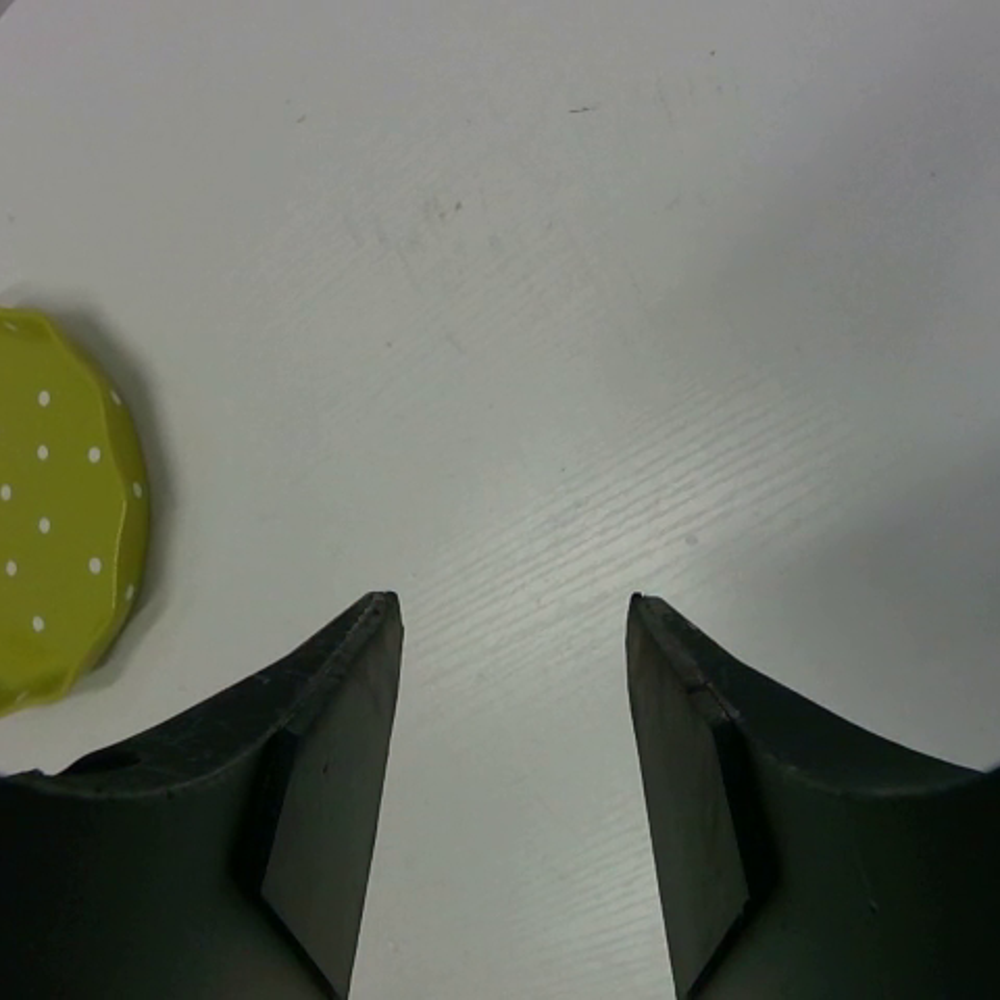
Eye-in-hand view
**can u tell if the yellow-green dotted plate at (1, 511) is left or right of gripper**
left

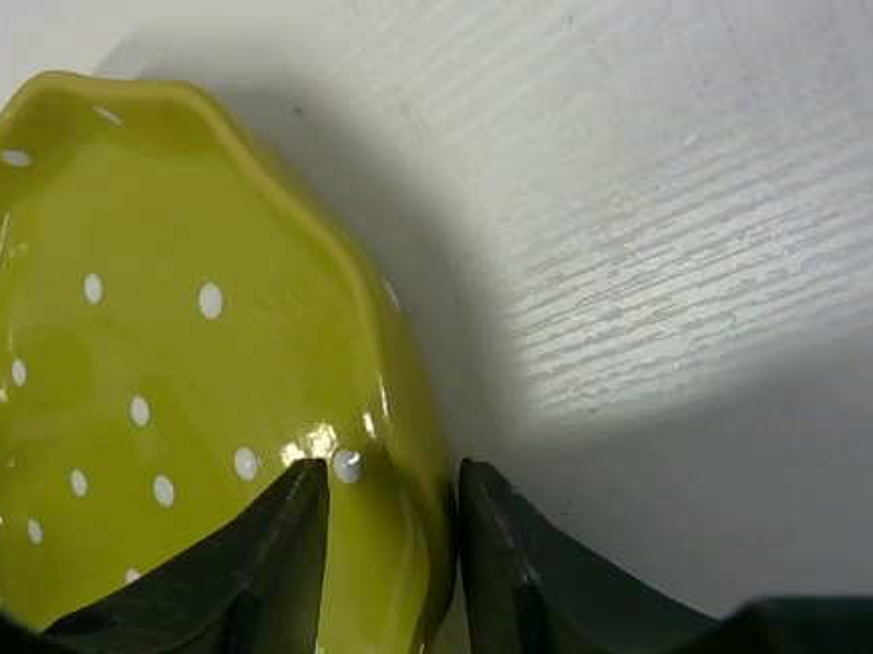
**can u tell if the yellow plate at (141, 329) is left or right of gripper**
left

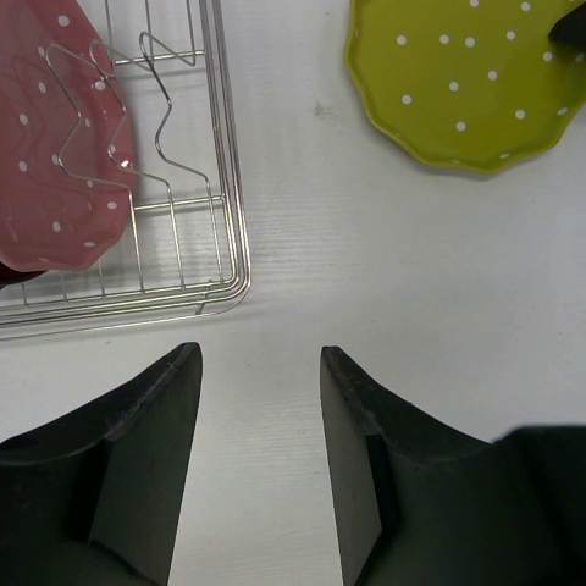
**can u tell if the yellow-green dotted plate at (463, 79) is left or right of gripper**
right

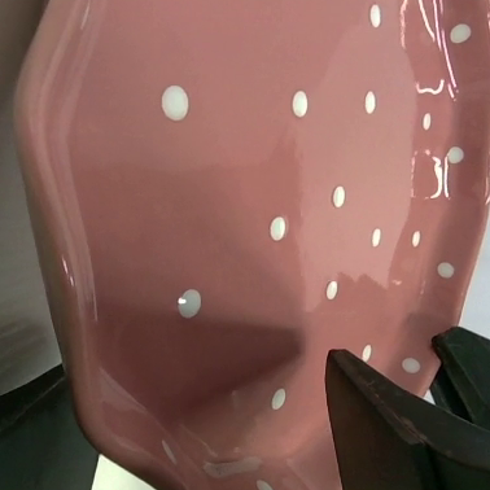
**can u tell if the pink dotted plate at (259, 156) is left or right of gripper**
right

